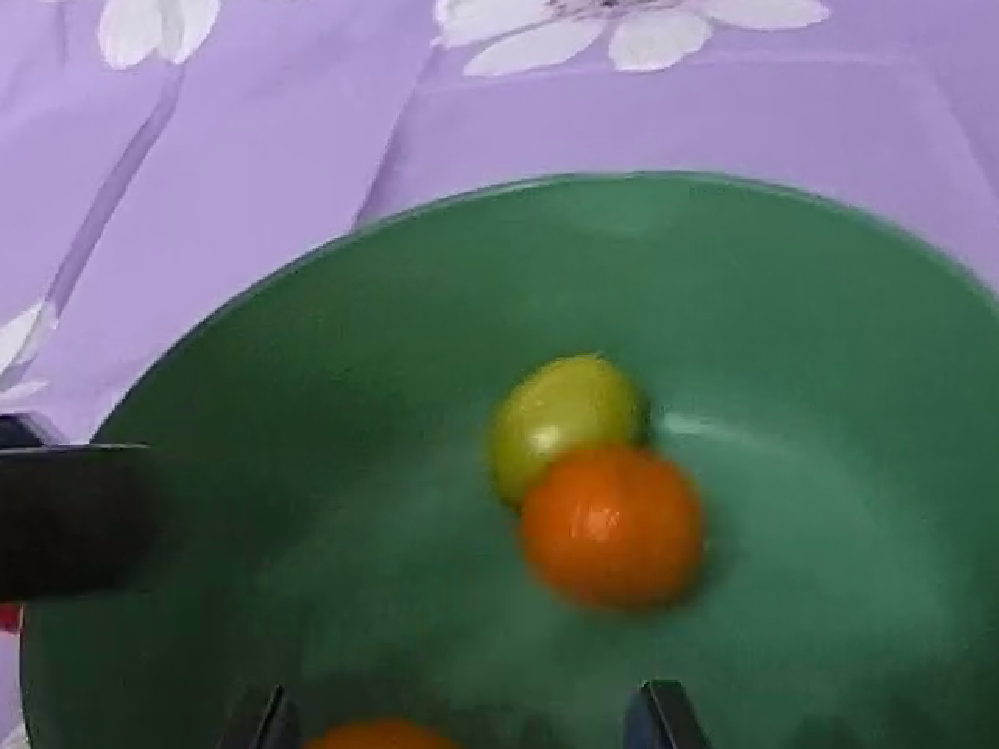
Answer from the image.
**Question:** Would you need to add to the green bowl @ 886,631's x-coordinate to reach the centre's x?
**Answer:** no

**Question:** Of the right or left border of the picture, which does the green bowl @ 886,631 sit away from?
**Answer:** left

